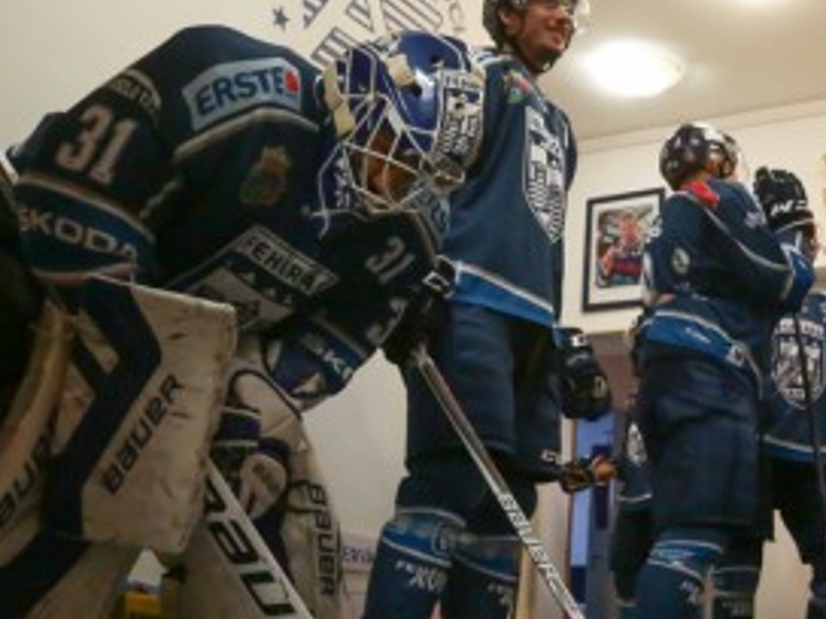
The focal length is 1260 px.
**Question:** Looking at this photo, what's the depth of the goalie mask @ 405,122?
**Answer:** Approx. 2020 mm.

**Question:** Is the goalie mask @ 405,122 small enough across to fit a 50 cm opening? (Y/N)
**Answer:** Y.

